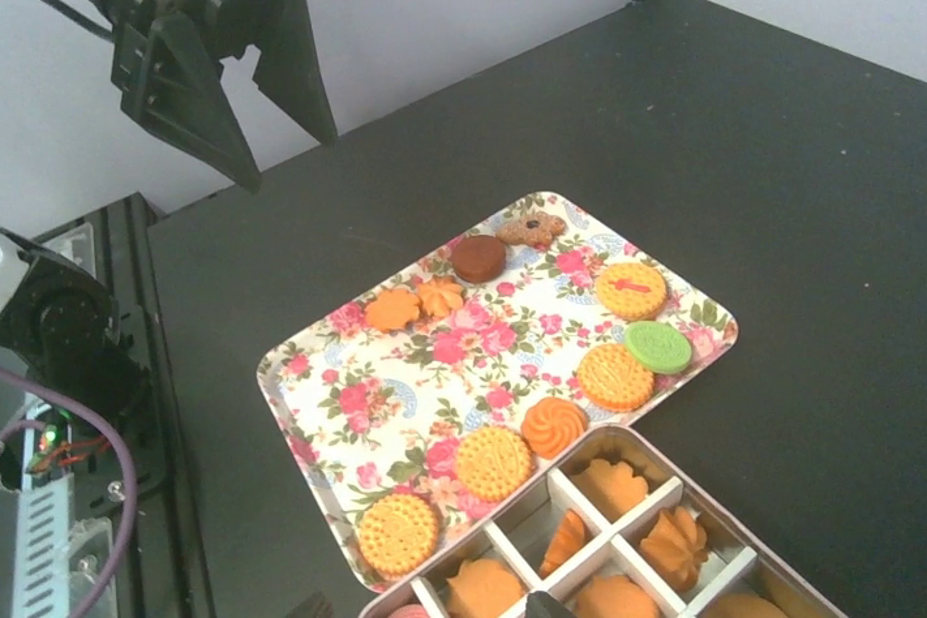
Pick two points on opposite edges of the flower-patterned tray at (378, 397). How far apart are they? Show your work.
Real span ≈ 29.5 cm
Opposite edges: (309, 481), (645, 256)
Apparent span = √((645 − 309)² + (481 − 256)²) = 404 px
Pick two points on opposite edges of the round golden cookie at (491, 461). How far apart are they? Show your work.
Real span ≈ 4.6 cm
Opposite edges: (465, 486), (519, 437)
Apparent span = √((519 − 465)² + (486 − 437)²) = 73 px
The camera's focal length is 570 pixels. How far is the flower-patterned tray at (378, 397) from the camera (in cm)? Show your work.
Depth = focal length × real span ÷ apparent span = 570 × 29.5 ÷ 404 = 41.6 cm
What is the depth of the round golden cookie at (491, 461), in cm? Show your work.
Depth = focal length × real span ÷ apparent span = 570 × 4.6 ÷ 73 = 35.9 cm
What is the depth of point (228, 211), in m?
0.61
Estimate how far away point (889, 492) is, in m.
0.30
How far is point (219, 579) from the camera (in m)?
0.35
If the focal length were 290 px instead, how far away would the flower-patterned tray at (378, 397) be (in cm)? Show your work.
Depth = focal length × real span ÷ apparent span = 290 × 29.5 ÷ 404 = 21.2 cm
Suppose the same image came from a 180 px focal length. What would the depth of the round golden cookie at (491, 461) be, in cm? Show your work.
Depth = focal length × real span ÷ apparent span = 180 × 4.6 ÷ 73 = 11.3 cm
